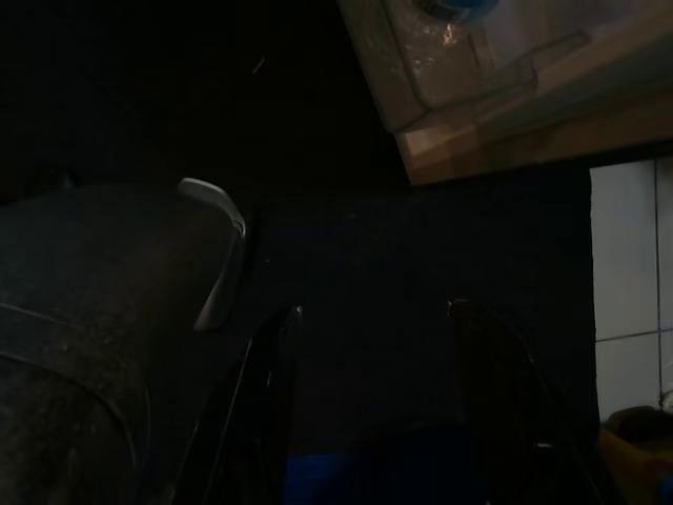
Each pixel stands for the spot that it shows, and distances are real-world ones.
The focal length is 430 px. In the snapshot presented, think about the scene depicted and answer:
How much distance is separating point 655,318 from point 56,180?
3.452 ft

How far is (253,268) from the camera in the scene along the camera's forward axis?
662 millimetres

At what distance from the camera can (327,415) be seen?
0.714m

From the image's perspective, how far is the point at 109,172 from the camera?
612 mm

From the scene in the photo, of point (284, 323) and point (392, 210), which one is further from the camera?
point (392, 210)

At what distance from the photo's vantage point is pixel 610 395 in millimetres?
782

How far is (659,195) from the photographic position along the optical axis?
2.589 feet

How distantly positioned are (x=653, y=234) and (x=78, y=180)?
0.989 meters

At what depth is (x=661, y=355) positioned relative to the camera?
80.5 centimetres

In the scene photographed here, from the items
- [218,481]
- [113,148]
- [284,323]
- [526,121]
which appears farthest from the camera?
[113,148]

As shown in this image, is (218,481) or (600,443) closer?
(218,481)

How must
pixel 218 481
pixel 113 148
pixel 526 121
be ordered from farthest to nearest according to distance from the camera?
1. pixel 113 148
2. pixel 526 121
3. pixel 218 481

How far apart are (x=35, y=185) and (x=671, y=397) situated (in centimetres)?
104.8

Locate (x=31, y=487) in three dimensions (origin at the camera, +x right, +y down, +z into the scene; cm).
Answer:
(-7.7, 6.0, 10.8)

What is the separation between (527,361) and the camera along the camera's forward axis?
0.082 metres

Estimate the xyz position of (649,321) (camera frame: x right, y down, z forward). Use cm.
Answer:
(59.8, 13.7, 80.8)

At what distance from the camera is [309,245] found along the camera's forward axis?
673 millimetres

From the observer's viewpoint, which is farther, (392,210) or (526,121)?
(392,210)

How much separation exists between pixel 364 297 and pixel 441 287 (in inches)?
5.30

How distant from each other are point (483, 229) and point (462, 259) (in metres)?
0.062

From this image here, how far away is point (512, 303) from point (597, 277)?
0.580 ft

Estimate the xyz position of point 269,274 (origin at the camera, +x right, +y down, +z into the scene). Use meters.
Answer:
(-0.104, 0.039, 0.667)

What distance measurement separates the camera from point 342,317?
27.45 inches
